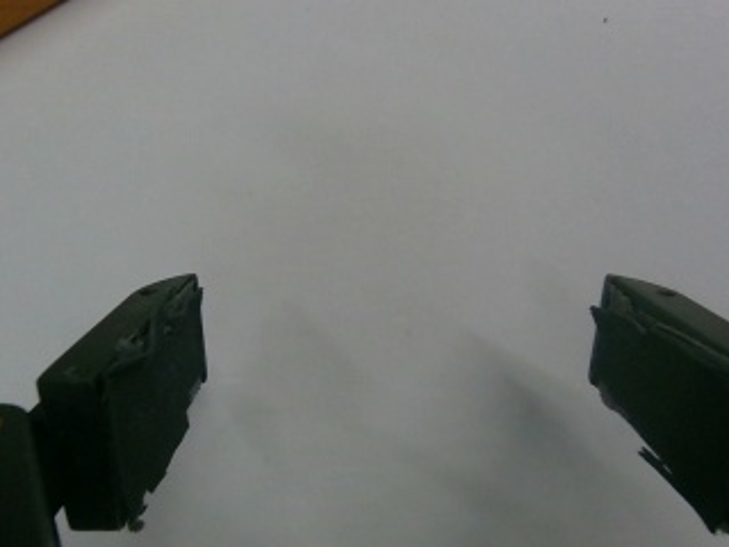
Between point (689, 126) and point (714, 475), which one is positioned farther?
point (689, 126)

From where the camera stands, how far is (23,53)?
0.156 m

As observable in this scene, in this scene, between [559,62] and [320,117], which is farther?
[559,62]

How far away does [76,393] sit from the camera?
6.0 cm

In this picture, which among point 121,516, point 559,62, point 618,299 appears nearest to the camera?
point 121,516

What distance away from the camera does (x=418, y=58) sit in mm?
170

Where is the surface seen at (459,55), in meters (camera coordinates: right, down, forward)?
(0.033, -0.076, 0.172)

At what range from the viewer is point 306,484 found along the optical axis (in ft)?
0.347

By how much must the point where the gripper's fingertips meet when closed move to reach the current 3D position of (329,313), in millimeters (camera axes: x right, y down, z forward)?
(-15, 4, 11)

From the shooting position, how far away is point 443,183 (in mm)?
146

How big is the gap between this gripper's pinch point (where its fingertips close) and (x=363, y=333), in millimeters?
15

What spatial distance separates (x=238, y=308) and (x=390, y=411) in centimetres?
4.5

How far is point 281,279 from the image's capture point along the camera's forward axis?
12.7 cm

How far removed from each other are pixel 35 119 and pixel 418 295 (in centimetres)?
12.4

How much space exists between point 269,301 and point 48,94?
3.90 inches

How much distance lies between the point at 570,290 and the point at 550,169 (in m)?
0.041

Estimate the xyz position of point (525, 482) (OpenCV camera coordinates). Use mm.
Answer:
(36, 46, 110)

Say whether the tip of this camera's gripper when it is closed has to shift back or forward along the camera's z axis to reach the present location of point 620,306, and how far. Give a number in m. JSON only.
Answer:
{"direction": "back", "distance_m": 0.028}

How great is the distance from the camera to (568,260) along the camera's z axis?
137mm

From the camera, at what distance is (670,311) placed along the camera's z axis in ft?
0.251

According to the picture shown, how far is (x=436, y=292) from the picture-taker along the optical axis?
129mm

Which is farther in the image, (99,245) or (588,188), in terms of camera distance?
(588,188)

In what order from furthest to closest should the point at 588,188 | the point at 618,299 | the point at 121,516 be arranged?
the point at 588,188 → the point at 618,299 → the point at 121,516

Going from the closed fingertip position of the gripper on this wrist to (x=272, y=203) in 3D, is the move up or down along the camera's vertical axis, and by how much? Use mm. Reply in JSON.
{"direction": "up", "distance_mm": 26}

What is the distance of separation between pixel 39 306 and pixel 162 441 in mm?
66

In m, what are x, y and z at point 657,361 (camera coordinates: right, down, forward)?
(0.045, 0.014, 0.077)
